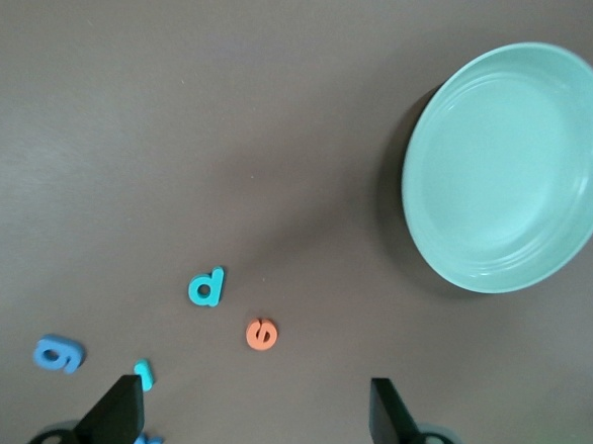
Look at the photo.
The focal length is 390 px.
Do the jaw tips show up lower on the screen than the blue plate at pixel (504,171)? Yes
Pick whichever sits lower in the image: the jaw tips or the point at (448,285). The jaw tips
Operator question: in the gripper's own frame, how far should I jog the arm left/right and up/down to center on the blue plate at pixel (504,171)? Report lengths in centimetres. 20.1cm right, 10.2cm up
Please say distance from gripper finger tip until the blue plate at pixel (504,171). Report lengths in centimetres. About 29.0cm
